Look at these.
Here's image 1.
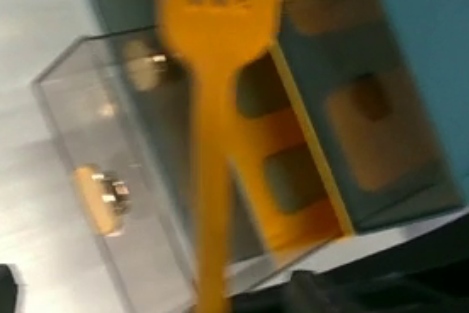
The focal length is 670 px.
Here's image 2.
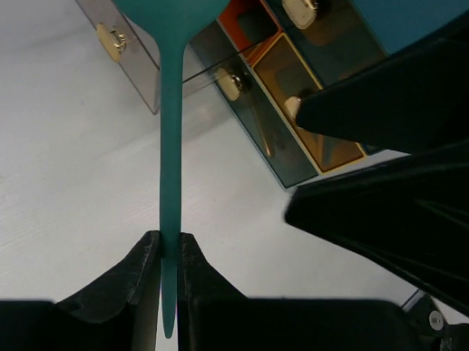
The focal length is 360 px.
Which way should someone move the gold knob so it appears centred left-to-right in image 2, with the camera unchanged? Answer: right
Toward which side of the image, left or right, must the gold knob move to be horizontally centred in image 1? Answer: right
